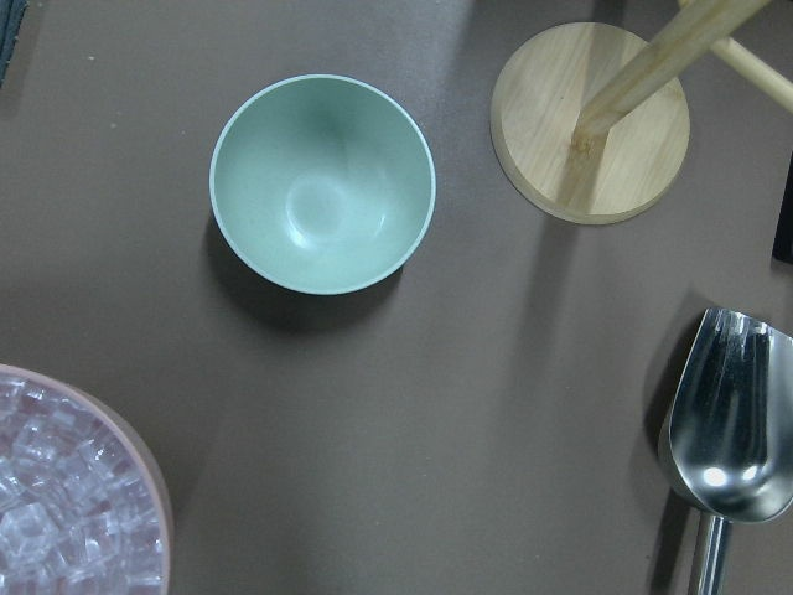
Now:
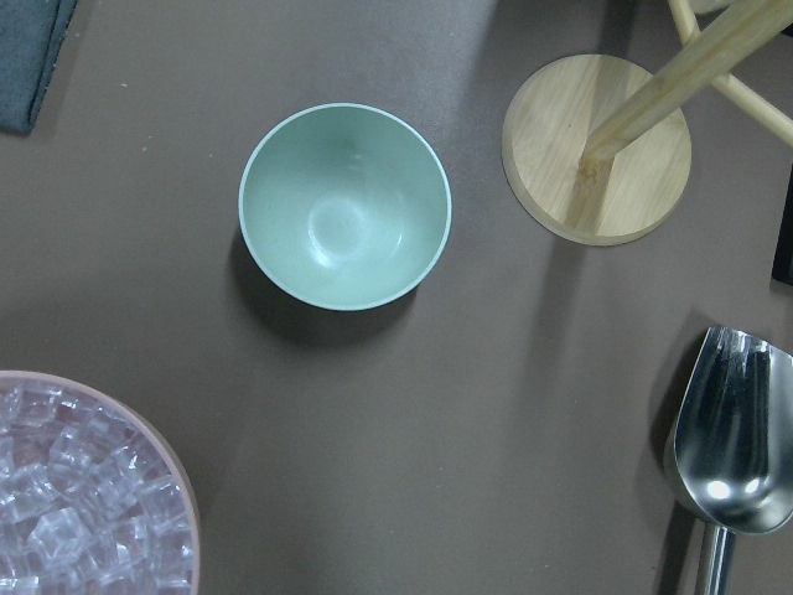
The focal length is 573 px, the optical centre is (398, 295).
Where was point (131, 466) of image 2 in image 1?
[97, 460]
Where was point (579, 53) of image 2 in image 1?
[571, 22]
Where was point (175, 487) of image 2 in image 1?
[143, 482]
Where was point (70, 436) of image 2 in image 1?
[35, 429]
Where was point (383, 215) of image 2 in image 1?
[365, 193]
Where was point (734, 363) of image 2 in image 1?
[732, 346]
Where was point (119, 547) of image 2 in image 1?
[89, 543]
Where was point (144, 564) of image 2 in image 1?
[115, 561]
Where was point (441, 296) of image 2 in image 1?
[427, 279]
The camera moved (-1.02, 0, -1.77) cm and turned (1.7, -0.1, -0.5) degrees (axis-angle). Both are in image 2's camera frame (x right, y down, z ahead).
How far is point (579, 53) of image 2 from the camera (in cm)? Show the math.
Same point in image 1: (571, 22)
Lens distortion: small
Corrected for the turn = (571, 22) rotated by (-1.7, 0.1, 0.5) degrees = (572, 44)
Parallax in y = 44 - 53 = -9 px, too small to triangulate
Depth ~ 45.5 cm
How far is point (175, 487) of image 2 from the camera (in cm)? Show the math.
Same point in image 1: (143, 482)
Lens distortion: small
Corrected for the turn = (143, 482) rotated by (-1.7, 0.1, 0.5) degrees = (140, 499)
Parallax in x = 140 - 175 = -35 px
Pixels from centre = 140 - 398 = -258 px
Depth = (focal length * move right - pixels from centre * move ahead) / parallax = (573 * (-1.02) - (-258) * (-1.77)) / (-35) = (-584.46 - 456.66) / (-35) = -1041.12 / (-35) = 29.7 cm
